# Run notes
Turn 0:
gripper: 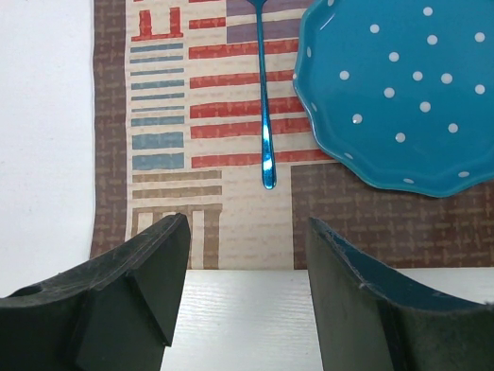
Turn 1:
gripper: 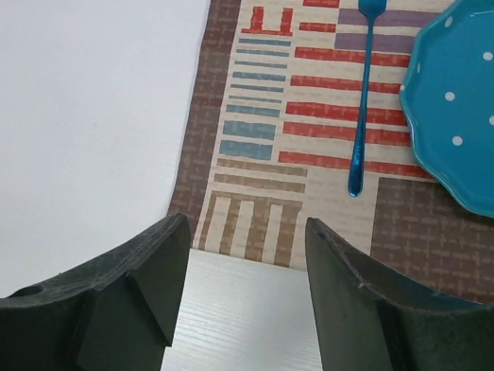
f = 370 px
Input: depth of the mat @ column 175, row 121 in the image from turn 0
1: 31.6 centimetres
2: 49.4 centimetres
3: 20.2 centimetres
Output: 1
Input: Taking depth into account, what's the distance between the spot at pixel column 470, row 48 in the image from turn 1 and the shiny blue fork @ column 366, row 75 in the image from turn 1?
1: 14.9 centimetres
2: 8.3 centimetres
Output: 2
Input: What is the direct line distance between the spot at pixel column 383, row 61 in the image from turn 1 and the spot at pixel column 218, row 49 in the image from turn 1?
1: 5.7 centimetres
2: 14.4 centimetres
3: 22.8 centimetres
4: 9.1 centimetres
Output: 2
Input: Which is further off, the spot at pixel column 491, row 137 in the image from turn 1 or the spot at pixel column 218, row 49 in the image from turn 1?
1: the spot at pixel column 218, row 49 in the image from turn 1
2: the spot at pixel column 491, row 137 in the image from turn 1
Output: 1
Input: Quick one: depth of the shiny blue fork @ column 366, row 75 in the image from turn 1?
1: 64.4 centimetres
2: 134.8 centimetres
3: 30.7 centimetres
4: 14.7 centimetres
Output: 3
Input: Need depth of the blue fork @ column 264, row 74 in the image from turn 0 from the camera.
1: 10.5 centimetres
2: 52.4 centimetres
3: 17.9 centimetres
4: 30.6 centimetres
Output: 4
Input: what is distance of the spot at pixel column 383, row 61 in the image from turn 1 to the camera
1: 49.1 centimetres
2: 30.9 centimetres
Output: 2
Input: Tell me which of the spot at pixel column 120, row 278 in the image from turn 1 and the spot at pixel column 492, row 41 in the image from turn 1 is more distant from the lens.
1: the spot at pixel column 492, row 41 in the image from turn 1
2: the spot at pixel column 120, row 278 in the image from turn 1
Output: 1
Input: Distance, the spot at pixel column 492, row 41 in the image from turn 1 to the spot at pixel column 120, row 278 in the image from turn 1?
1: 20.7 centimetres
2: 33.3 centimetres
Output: 2
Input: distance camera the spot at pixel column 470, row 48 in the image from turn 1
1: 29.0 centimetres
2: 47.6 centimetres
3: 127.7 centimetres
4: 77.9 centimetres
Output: 1
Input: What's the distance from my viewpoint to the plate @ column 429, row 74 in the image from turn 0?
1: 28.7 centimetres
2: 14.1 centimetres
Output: 1
